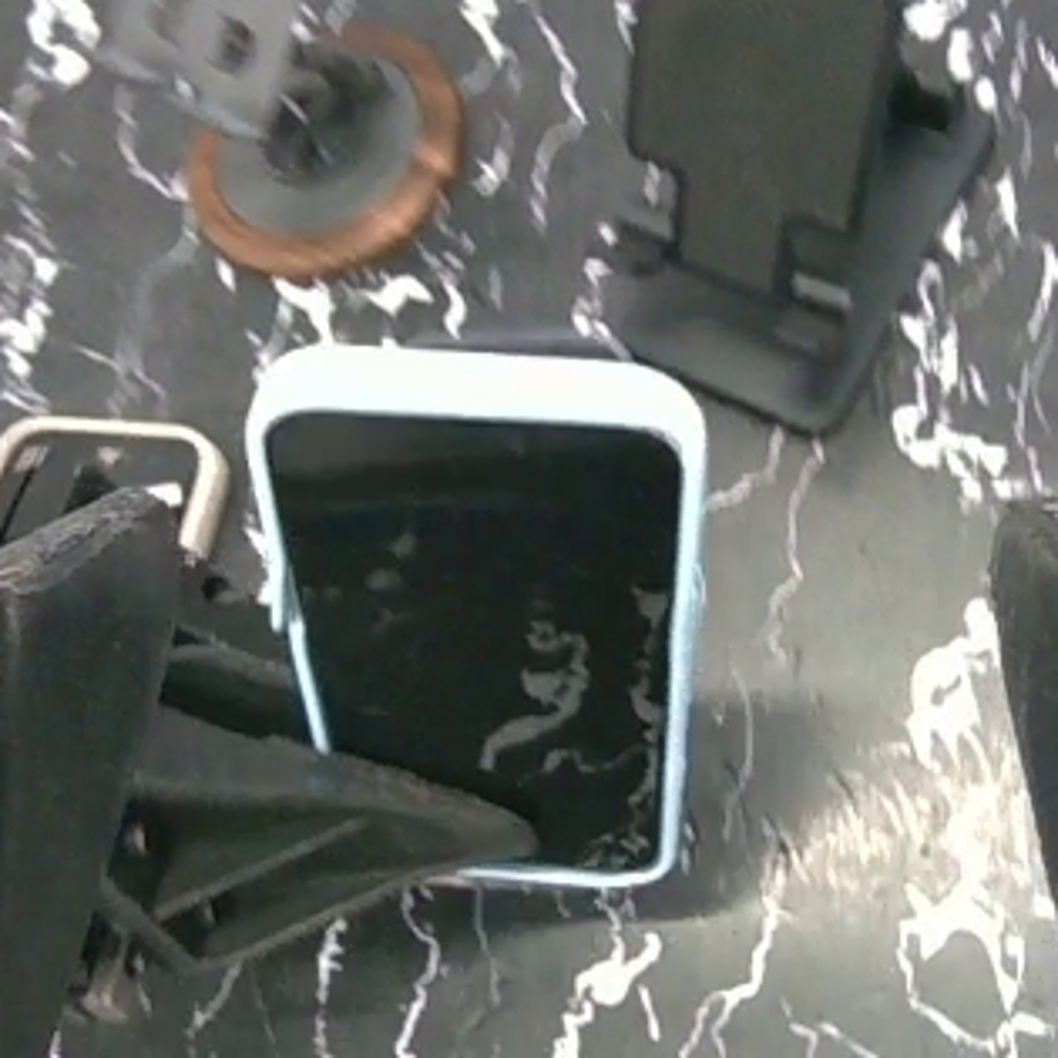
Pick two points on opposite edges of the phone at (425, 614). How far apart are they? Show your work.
Physical span ≈ 7.6 cm
Endpoints: (276, 608), (695, 627)
Span in pixels = √((695 − 276)² + (627 − 608)²) = 419 px
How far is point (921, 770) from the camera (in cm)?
36.1
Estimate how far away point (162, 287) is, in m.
0.472
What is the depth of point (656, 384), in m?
0.234
